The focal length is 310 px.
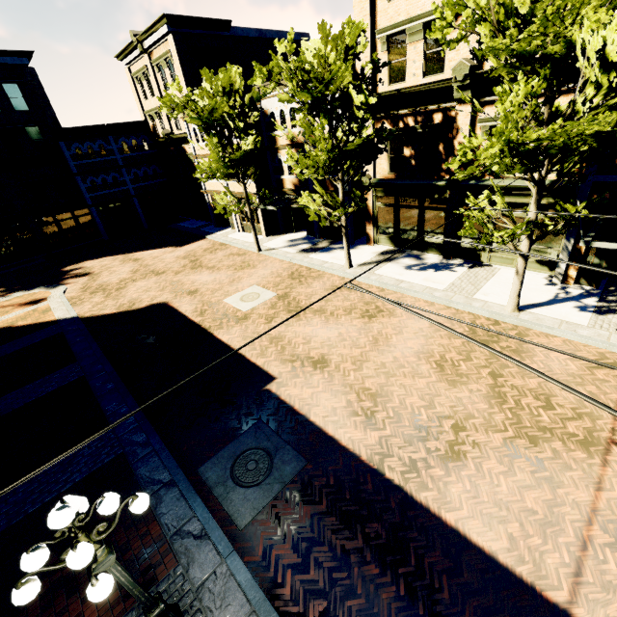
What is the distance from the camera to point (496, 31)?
789cm

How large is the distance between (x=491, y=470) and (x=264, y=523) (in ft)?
16.9

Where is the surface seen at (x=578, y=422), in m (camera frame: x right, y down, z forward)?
(6.73, 2.84, 7.68)

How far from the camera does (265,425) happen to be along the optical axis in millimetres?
8820

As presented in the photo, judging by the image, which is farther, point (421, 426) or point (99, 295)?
point (99, 295)

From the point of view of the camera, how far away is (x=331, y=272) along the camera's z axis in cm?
1728

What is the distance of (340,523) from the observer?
6434 millimetres

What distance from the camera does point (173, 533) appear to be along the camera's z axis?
6.56 meters

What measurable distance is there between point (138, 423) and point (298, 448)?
16.6 feet

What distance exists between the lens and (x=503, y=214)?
45.5 feet

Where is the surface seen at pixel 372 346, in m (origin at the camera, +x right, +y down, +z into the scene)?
(2.34, 1.39, 11.27)

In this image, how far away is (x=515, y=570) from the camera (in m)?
5.45

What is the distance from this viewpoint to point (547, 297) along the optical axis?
12.2 meters

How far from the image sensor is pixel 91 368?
12133 millimetres

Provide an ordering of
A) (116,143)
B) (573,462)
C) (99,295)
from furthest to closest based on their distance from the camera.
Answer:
1. (116,143)
2. (99,295)
3. (573,462)

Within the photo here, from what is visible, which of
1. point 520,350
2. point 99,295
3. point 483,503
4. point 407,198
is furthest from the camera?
point 99,295

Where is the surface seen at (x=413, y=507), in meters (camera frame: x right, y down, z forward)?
(2.21, 4.21, 6.52)

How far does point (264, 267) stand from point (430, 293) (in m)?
10.1

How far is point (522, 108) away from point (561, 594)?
1218 centimetres

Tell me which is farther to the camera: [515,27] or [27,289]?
[27,289]

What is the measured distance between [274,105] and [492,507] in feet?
73.9

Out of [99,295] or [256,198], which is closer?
[99,295]

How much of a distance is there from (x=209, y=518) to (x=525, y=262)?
482 inches
